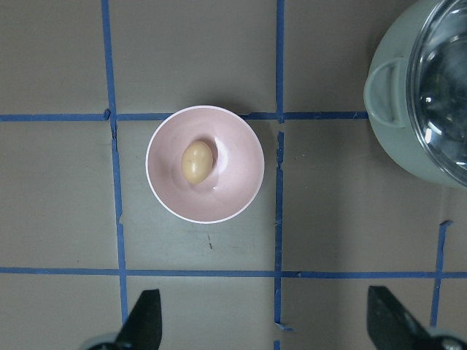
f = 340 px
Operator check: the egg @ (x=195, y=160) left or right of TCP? Left
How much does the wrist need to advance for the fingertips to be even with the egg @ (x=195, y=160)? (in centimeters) 29.1 cm
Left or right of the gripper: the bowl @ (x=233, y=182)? Left
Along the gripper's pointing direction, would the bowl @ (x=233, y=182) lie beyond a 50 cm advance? No
